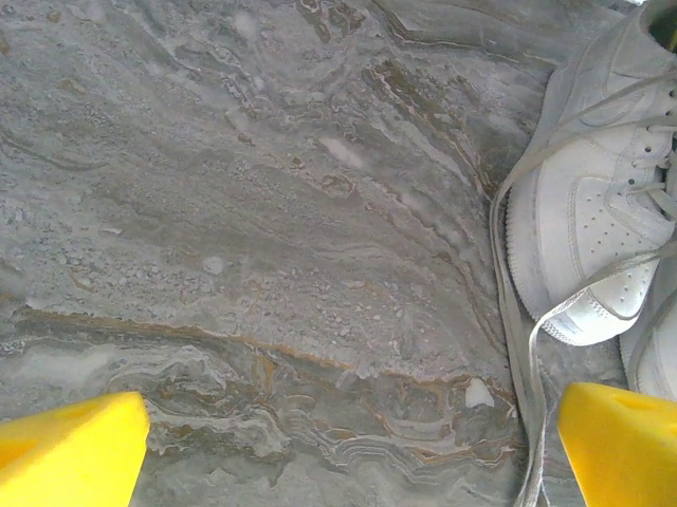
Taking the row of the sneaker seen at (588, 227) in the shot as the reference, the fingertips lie below it.
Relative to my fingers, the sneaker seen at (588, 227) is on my right.
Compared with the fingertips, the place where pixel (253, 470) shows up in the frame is lower.
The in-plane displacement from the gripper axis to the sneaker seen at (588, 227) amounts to 0.155 m to the right and 0.027 m down.
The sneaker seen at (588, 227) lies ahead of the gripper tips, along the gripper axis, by 0.180 m.
